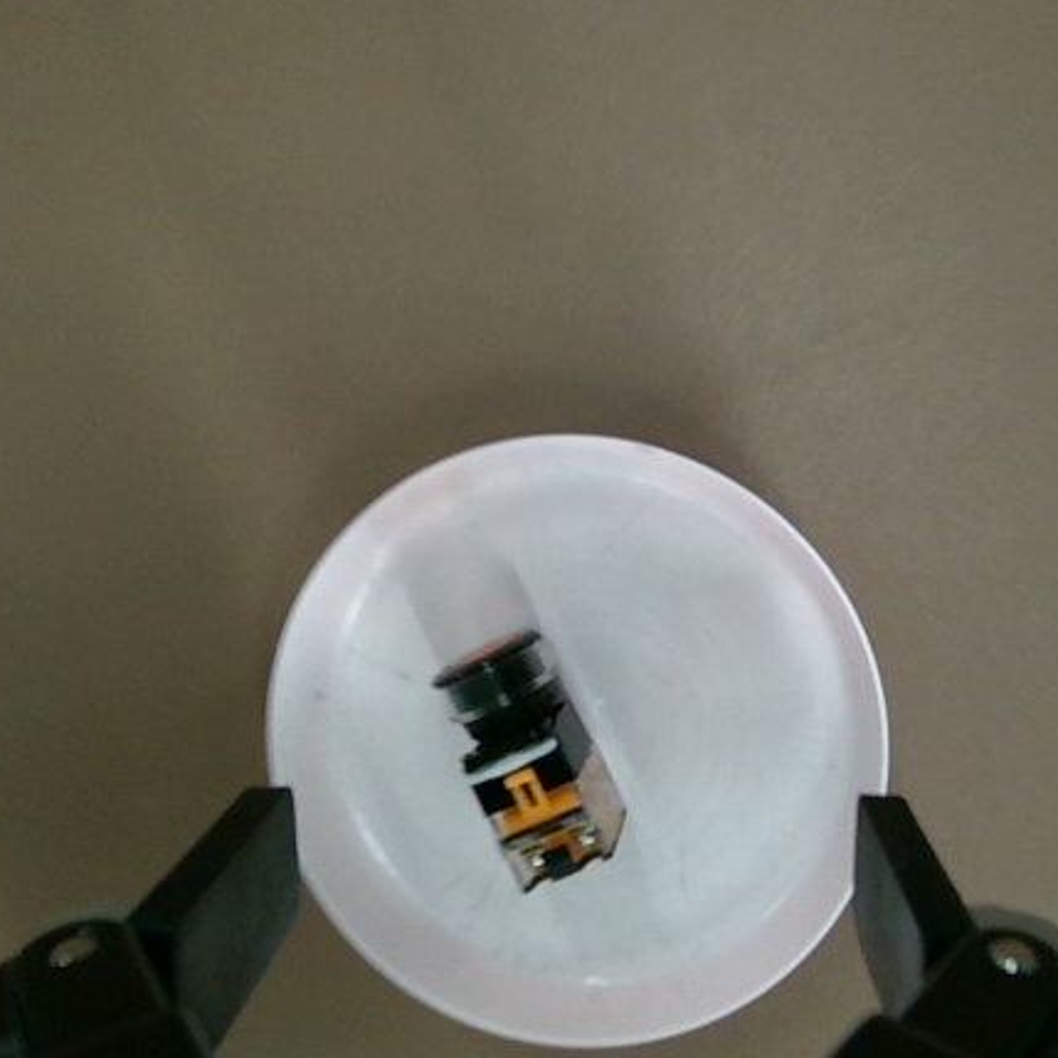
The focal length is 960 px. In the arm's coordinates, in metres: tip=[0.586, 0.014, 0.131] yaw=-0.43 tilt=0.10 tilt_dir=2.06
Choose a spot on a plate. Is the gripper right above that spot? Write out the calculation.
Plate: pixel (704, 593)
Where the gripper would land: (641, 643)
Offset right in the image ≈ 0.019 m
Offset up in the image ≈ 0.015 m
Image right, in the arm's axes = (cos(yaw), sin(yaw)) = (cos(-0.43), sin(-0.43)) = (0.909, -0.417)
Image up, in the arm's axes = (-sin(yaw), cos(yaw)) = (0.417, 0.909)
Move = offset right * image right + offset up * image up = 0.019 * (0.909, -0.417) + 0.015 * (0.417, 0.909) = (0.024, 0.006) m
Goal = tip + move = (0.586, 0.014) + (0.024, 0.006) = (0.610, 0.020) m
Distance to move = sqrt(0.024^2 + 0.006^2) = 0.025 m
Lined up (within 0.02 m)? 0.025 >= 0.02, so no
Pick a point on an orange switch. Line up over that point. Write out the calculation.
Orange switch: pixel (526, 770)
Where the gripper would land: (641, 643)
Offset right in the image ≈ -0.029 m
Offset up in the image ≈ -0.028 m
Image right, in the arm's axes = (cos(yaw), sin(yaw)) = (cos(-0.43), sin(-0.43)) = (0.909, -0.417)
Image up, in the arm's axes = (-sin(yaw), cos(yaw)) = (0.417, 0.909)
Move = offset right * image right + offset up * image up = -0.029 * (0.909, -0.417) + (-0.028) * (0.417, 0.909) = (-0.038, -0.013) m
Goal = tip + move = (0.586, 0.014) + (-0.038, -0.013) = (0.548, 0.001) m
Distance to move = sqrt((-0.038)^2 + (-0.013)^2) = 0.040 m
Already lined up (within 0.02 m)? 0.040 >= 0.02, so no
